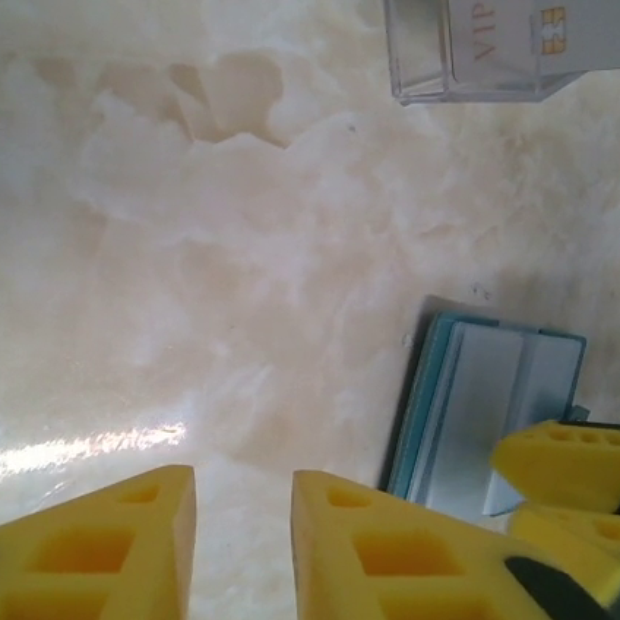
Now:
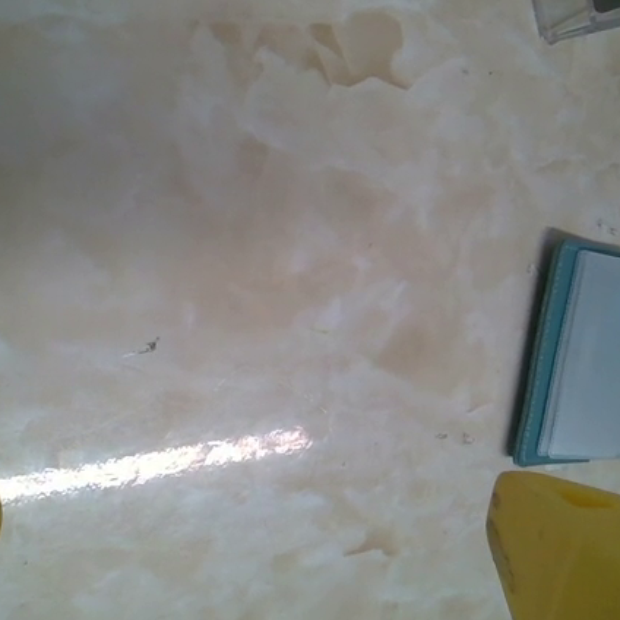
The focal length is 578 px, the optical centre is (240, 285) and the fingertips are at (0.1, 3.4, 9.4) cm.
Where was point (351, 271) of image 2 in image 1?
[208, 359]
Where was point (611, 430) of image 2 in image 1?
[473, 504]
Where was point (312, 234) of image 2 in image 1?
[160, 321]
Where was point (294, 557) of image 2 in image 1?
out of view
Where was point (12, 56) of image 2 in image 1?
out of view
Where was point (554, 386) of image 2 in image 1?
[421, 463]
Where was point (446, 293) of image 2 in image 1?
[315, 373]
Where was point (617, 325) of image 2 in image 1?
[484, 395]
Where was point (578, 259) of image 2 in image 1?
[453, 331]
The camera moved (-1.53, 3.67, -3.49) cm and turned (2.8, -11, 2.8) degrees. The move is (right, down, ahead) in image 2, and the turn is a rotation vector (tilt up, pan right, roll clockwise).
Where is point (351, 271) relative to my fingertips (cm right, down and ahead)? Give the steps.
In image 1: (208, 359)
Lens distortion: small
With the camera's turn undone = (208, 359) rotated by (-2.8, 11, -2.8) degrees = (324, 388)
Parallax in y = 388 - 271 = 117 px
Pixels from centre = 388 - 285 = 103 px
Depth = (focal length * move down - pixels from centre * move ahead) / parallax = (578 * 3.67 - 103 * (-3.49)) / 117 = (2121.26 - (-359.47)) / 117 = 2480.73 / 117 = 21.2 cm
Right of the camera = (x - centre x) * depth / focal length = (351 - 240) * 21.2 / 578 = 4.1 cm
Down from the camera = (y - centre y) * depth / focal length = (271 - 285) * 21.2 / 578 = -0.5 cm
From the fingertips = (right, down, depth) - fingertips = (4.1, -0.5, 21.2) - (0.1, 3.4, 9.4) = (4.0, -3.9, 11.8) cm
Would closing now pinch that exact spot? no
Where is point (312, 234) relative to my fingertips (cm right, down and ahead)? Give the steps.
In image 1: (160, 321)
Lens distortion: small
With the camera's turn undone = (160, 321) rotated by (-2.8, 11, -2.8) degrees = (274, 350)
Parallax in y = 350 - 234 = 116 px
Pixels from centre = 350 - 285 = 65 px
Depth = (focal length * move down - pixels from centre * move ahead) / parallax = (578 * 3.67 - 65 * (-3.49)) / 116 = (2121.26 - (-226.85)) / 116 = 2348.11 / 116 = 20.2 cm
Right of the camera = (x - centre x) * depth / focal length = (312 - 240) * 20.2 / 578 = 2.5 cm
Down from the camera = (y - centre y) * depth / focal length = (234 - 285) * 20.2 / 578 = -1.8 cm
From the fingertips = (right, down, depth) - fingertips = (2.5, -1.8, 20.2) - (0.1, 3.4, 9.4) = (2.4, -5.2, 10.8) cm
Would closing now pinch that exact spot? no
